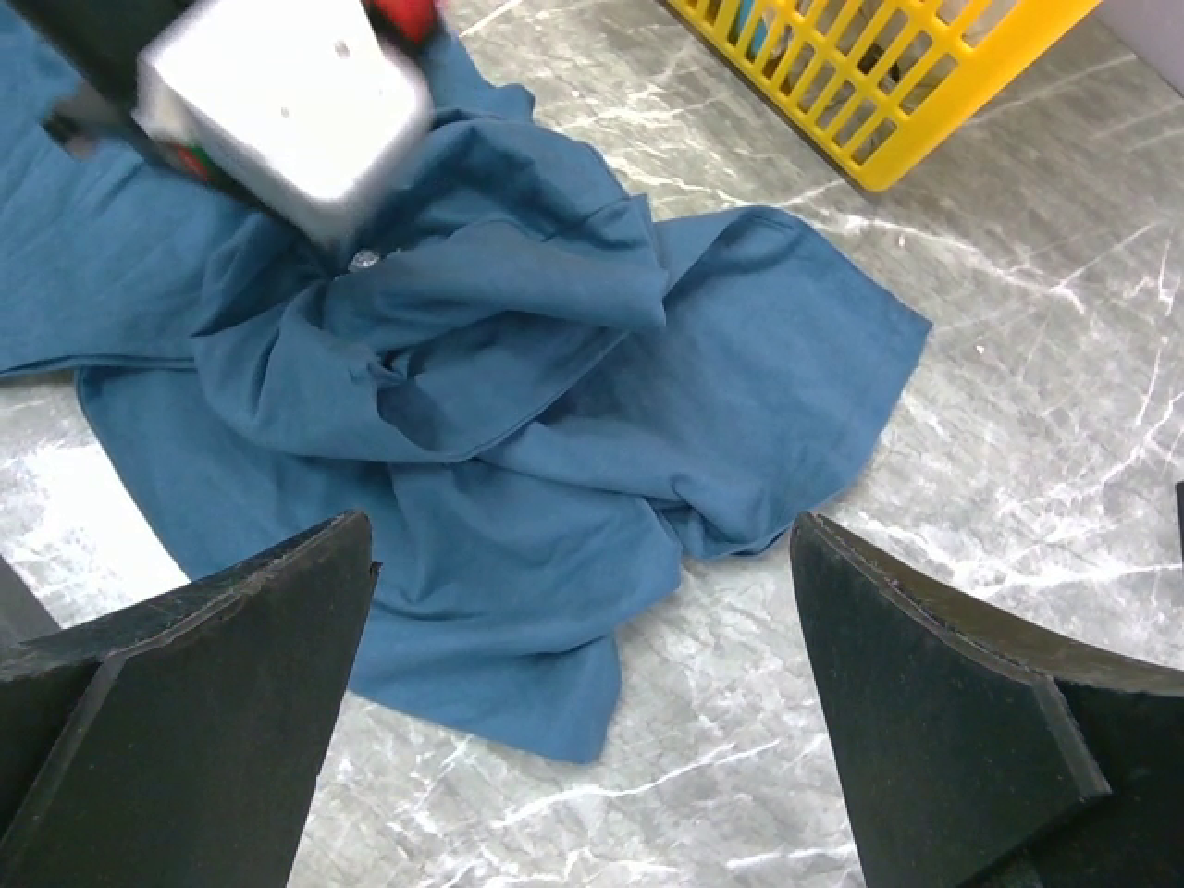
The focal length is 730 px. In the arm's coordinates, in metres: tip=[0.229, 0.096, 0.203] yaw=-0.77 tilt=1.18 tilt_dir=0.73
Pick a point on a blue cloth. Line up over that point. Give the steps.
Blue cloth: at (574, 393)
Spot straight below the gripper: (535, 600)
Gap right in the image: about 0.016 m
Gap up in the image: about 0.098 m
Image right, in the arm's axes = (cos(yaw), sin(yaw)) = (cos(-0.77), sin(-0.77)) = (0.718, -0.696)
Image up, in the arm's axes = (-sin(yaw), cos(yaw)) = (0.696, 0.718)
Move = gap right * image right + gap up * image up = 0.016 * (0.718, -0.696) + 0.098 * (0.696, 0.718) = (0.080, 0.059) m
Target = tip + move = (0.229, 0.096) + (0.080, 0.059) = (0.309, 0.155) m
Length of the move = sqrt(0.080^2 + 0.059^2) = 0.099 m
Lined up to begin with (within 0.02 m)? 0.099 >= 0.02, so no
